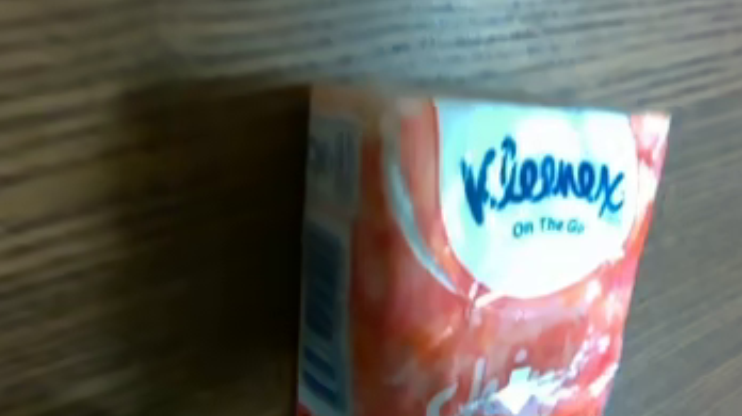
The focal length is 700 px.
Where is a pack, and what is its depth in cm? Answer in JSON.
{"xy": [476, 370], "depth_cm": 9.2}
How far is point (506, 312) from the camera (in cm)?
9.2
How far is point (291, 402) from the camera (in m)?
0.11
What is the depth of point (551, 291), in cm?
9.5
